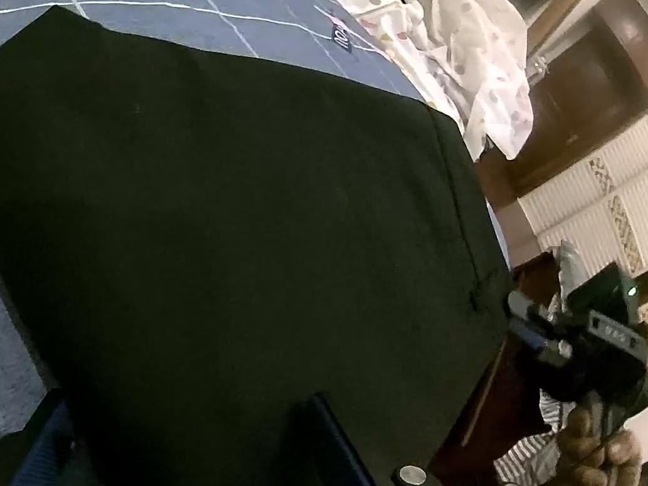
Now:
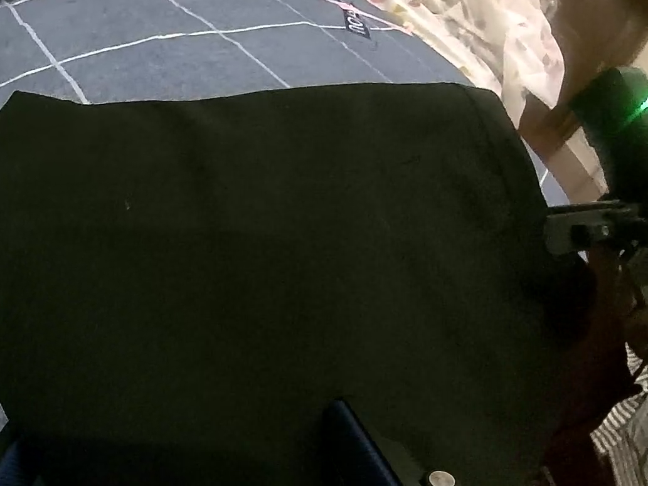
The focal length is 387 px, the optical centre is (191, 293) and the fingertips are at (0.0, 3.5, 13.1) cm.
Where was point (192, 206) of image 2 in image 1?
[184, 135]
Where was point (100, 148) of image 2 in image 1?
[117, 74]
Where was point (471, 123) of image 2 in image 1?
[431, 138]
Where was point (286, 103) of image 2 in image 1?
[277, 74]
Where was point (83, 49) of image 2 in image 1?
out of view
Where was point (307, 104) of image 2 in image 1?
[295, 80]
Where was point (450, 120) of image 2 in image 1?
[413, 132]
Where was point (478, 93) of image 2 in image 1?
[441, 116]
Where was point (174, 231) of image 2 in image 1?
[166, 149]
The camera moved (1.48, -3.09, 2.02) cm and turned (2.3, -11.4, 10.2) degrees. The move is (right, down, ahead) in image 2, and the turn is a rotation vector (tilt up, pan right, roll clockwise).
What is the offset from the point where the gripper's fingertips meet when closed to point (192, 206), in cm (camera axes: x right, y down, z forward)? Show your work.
In image 1: (184, 135)
Lens distortion: too large to triangulate
Estimated depth ≈ 12.7 cm
Right of the camera = (x - centre x) · depth / focal length = (192 - 191) · 12.7 / 387 = 0.0 cm
Down from the camera = (y - centre y) · depth / focal length = (206 - 293) · 12.7 / 387 = -2.9 cm
From the fingertips = (right, down, depth) - fingertips = (0.0, -2.9, 12.7) - (0.0, 3.5, 13.1) = (0.0, -6.4, -0.4) cm
Is that point where the fingertips would close? no
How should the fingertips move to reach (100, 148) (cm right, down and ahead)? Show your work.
In image 1: (117, 74)
Lens distortion: too large to triangulate
Estimated depth ≈ 12.9 cm
Right of the camera ≈ -3.2 cm
Down from the camera ≈ -5.2 cm
From the fingertips = (right, down, depth) - fingertips = (-3.2, -5.2, 12.9) - (0.0, 3.5, 13.1) = (-3.2, -8.7, -0.2) cm
Is that point where the fingertips would close? no
